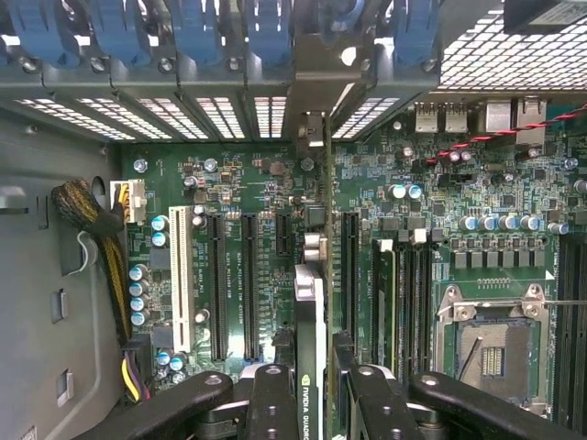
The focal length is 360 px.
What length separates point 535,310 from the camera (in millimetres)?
234

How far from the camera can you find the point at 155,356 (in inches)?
8.69

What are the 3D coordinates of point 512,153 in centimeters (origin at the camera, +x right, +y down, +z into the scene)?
(14.0, -4.6, 22.9)

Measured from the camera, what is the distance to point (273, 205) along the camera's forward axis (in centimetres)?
22.3

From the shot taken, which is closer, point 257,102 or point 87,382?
point 257,102

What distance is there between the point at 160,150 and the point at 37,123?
0.07 meters

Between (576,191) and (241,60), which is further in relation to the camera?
(576,191)

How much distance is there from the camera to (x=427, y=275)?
0.23 m

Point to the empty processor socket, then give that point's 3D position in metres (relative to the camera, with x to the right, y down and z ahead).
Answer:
(495, 344), at (0.133, 0.079, 0.235)

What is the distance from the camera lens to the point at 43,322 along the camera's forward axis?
0.15 m

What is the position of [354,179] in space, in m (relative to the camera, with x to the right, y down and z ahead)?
(0.038, -0.028, 0.225)

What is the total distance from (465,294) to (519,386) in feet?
0.24

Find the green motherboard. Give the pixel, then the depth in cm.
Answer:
[230,183], 22.1 cm

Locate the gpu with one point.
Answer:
[312,313]

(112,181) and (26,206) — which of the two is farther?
(112,181)

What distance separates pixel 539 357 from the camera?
23.7 centimetres

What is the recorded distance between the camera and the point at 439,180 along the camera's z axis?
22.7 centimetres

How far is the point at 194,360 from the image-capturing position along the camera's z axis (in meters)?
0.23

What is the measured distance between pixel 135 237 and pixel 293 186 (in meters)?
0.10

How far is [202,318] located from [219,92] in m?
0.15
